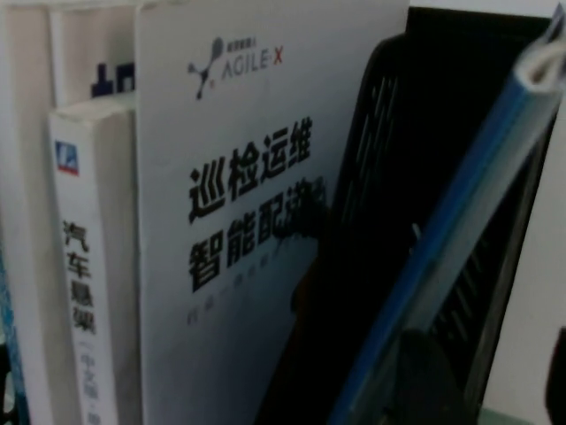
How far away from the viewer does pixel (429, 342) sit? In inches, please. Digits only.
4.1
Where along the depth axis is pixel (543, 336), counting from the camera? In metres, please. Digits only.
0.377
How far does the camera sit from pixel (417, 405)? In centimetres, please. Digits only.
8.3
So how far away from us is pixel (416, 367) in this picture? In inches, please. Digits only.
3.7
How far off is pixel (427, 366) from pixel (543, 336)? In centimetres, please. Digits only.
32.9
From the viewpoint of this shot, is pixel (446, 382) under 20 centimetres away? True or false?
true
